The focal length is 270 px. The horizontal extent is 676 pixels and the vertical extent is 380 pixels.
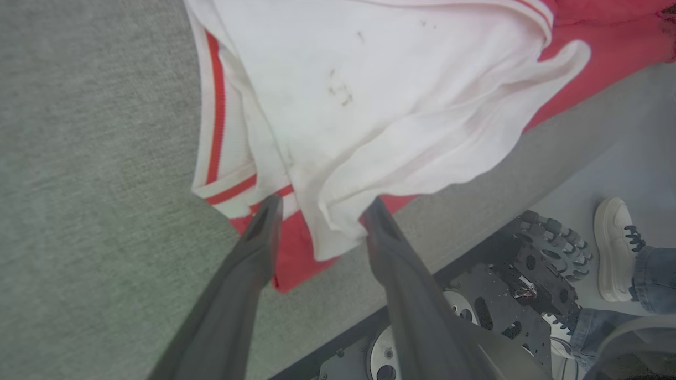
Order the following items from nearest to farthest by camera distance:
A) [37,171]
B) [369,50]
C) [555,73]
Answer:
1. [37,171]
2. [369,50]
3. [555,73]

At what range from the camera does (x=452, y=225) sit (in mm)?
160

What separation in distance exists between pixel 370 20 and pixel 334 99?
3.8 centimetres

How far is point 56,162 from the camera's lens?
0.087 meters

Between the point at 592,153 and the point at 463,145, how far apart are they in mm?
164

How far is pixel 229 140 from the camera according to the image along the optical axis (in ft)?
0.344

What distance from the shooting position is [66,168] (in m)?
0.088

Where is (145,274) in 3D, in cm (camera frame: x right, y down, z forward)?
(-7.1, 3.1, 9.8)

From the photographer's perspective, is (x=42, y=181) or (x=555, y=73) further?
(x=555, y=73)

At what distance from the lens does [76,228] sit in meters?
0.089

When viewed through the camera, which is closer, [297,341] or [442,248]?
[297,341]

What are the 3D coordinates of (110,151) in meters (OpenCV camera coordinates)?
(-0.082, -0.014, 0.094)

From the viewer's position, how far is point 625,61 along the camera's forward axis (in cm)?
19.1

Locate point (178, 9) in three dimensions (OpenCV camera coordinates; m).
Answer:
(-0.062, -0.070, 0.100)

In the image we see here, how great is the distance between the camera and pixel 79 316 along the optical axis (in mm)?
89

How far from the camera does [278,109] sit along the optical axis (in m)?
0.105

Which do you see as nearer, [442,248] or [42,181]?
[42,181]

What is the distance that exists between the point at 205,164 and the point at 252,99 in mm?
31

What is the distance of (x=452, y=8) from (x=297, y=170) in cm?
10.6

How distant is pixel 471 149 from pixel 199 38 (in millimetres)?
126

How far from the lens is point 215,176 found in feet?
0.342

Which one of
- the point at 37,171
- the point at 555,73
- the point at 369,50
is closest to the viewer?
the point at 37,171

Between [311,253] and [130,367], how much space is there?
7.9 cm
